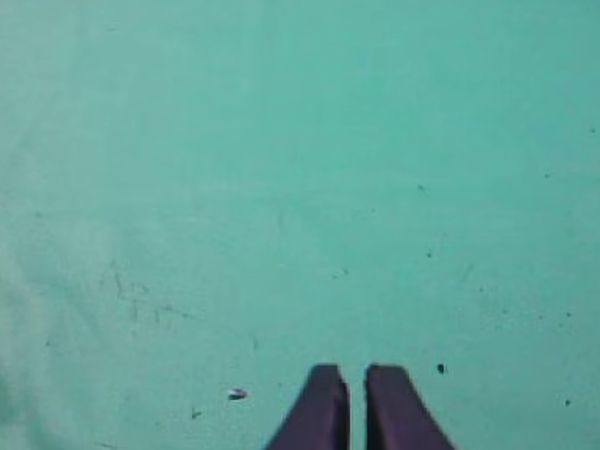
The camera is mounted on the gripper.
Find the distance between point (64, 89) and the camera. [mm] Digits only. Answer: 516
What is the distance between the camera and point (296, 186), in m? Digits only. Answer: 0.398
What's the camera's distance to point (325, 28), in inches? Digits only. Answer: 21.7
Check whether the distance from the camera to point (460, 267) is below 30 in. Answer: yes
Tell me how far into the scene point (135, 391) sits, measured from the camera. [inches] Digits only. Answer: 11.8
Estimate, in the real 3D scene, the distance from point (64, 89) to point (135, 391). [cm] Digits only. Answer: 27.9
